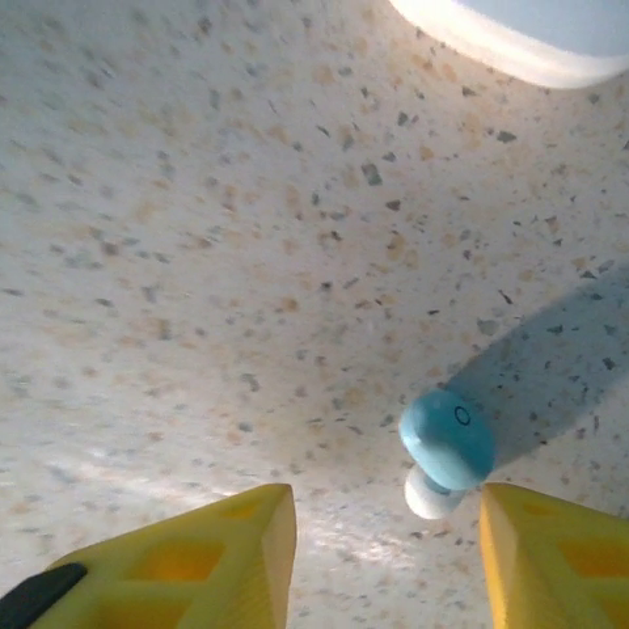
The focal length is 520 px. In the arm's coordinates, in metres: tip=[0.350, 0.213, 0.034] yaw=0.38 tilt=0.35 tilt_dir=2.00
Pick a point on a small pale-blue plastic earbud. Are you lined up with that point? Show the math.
Small pale-blue plastic earbud: pixel (443, 452)
Spot straight below the gripper: (388, 462)
Gap right in the picture ~ 0.011 m
Gap up in the picture ~ 0.006 m
Picture right, in the arm's axes = (cos(yaw), sin(yaw)) = (cos(0.38), sin(0.38)) = (0.929, 0.371)
Picture up, in the arm's axes = (-sin(yaw), cos(yaw)) = (-0.371, 0.929)
Move = gap right * picture right + gap up * picture up = 0.011 * (0.929, 0.371) + 0.006 * (-0.371, 0.929) = (0.008, 0.010) m
New position = tip + move = (0.350, 0.213) + (0.008, 0.010) = (0.358, 0.223) m
Length of the move = sqrt(0.008**2 + 0.010**2) = 0.013 m
Lined up (within 0.02 m)? 0.013 < 0.02, so yes
